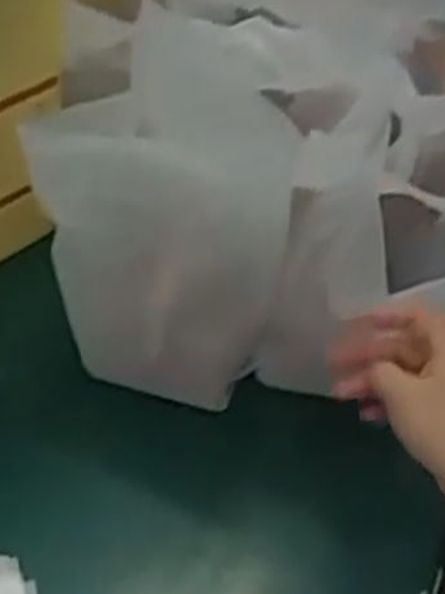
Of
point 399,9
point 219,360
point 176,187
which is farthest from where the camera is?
point 399,9

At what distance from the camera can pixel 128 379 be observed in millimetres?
828

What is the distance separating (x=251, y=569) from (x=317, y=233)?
0.876 ft

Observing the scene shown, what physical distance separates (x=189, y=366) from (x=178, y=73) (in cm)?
22.5

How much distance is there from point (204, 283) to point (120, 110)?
142 mm

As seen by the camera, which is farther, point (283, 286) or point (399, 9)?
point (399, 9)

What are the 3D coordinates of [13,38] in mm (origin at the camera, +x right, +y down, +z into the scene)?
(-211, -257, 1044)

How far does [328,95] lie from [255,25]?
0.282 ft

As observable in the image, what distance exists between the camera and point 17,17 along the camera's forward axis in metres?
1.022

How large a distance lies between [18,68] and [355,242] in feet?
1.640

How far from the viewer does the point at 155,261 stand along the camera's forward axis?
0.762 m

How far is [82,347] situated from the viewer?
2.637ft

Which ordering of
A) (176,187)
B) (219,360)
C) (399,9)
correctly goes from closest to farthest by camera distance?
(176,187) < (219,360) < (399,9)

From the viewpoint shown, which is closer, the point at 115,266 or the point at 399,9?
the point at 115,266

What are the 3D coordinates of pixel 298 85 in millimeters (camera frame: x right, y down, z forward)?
(60, -168, 841)

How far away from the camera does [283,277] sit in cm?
77.7

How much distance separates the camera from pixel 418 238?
29.39 inches

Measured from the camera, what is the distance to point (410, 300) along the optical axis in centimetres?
72.4

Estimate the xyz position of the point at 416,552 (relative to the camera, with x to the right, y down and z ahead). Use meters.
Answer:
(0.155, 0.203, 0.789)

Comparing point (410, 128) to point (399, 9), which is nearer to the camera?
point (410, 128)

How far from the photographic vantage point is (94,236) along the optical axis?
2.439ft

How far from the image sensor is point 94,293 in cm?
77.8

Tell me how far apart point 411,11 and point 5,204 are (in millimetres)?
400
